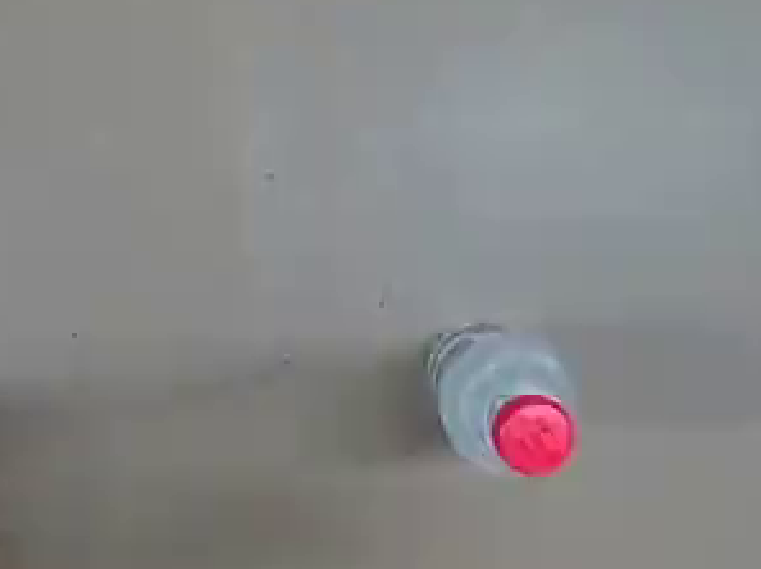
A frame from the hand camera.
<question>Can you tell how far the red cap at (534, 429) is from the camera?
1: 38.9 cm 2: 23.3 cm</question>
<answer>1</answer>
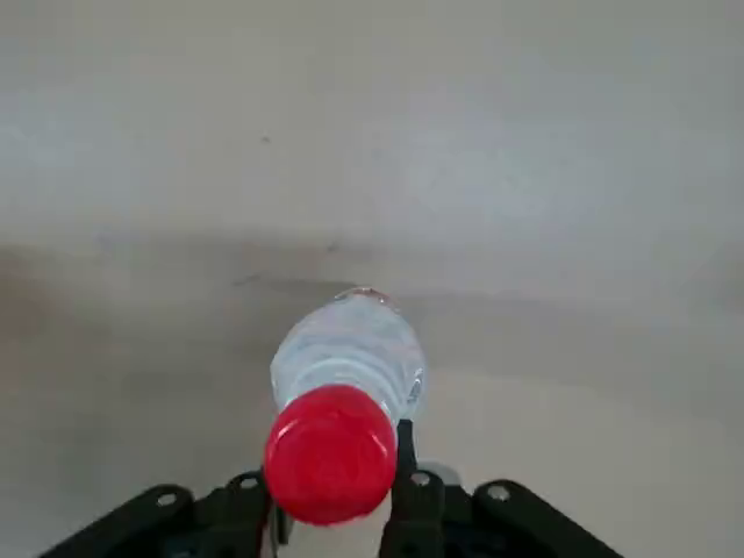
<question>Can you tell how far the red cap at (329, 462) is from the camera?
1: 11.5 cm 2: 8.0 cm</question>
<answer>1</answer>
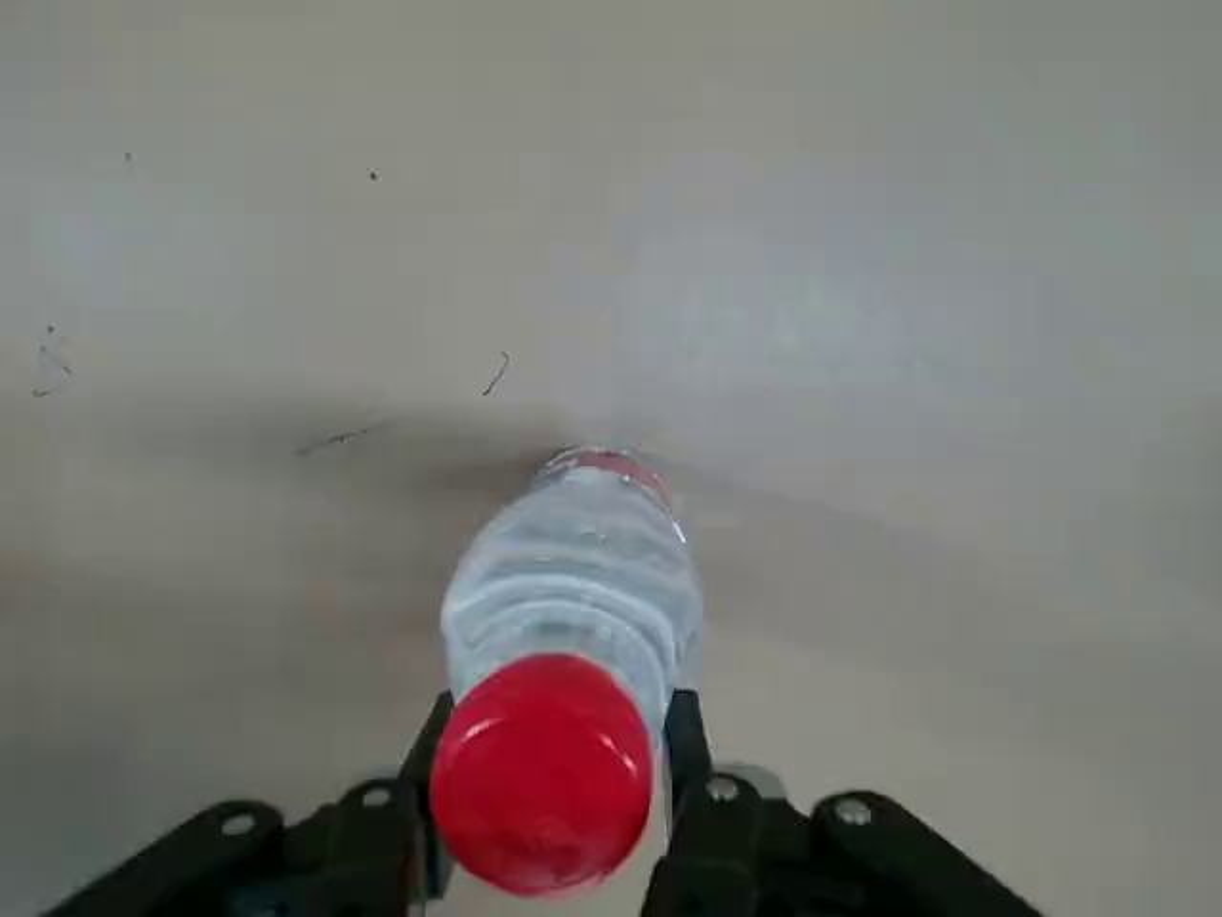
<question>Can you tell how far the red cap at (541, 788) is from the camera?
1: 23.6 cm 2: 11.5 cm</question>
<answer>2</answer>
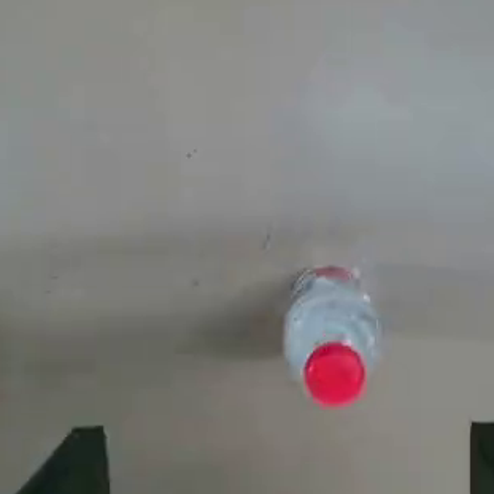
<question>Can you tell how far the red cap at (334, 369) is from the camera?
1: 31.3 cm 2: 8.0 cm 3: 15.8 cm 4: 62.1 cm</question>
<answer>1</answer>
